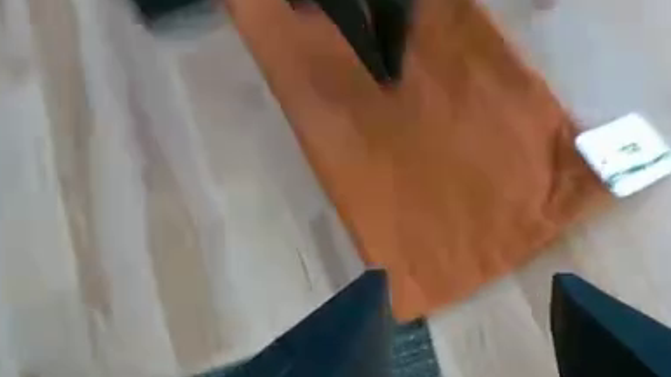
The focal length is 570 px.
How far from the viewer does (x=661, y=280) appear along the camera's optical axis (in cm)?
24.2

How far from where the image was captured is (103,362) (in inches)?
12.49

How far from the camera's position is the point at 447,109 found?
30.1cm

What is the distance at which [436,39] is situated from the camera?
315 mm

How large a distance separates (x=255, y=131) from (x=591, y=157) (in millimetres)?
185

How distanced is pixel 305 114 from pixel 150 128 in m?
0.097

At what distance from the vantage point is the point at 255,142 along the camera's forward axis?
13.02 inches

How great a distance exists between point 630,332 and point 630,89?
0.786ft

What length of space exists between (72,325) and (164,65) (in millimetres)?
160

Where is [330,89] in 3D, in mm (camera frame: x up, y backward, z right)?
(56, -326, -2)

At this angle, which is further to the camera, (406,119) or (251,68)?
(251,68)

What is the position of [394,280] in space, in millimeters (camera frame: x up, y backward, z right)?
(-46, -281, 30)

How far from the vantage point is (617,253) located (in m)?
0.251

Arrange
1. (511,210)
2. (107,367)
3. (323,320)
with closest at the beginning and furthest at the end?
(323,320) → (511,210) → (107,367)

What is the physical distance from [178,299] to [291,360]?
259mm

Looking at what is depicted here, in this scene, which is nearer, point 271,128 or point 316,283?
point 316,283

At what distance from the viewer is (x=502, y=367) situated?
0.829 feet

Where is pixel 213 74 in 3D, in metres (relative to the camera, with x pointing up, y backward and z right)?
(0.068, -0.355, -0.071)

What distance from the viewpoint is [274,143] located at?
32.7 centimetres

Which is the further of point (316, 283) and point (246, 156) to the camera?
point (246, 156)

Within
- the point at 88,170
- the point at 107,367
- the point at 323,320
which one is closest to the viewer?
the point at 323,320

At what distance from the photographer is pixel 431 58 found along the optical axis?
0.312 m
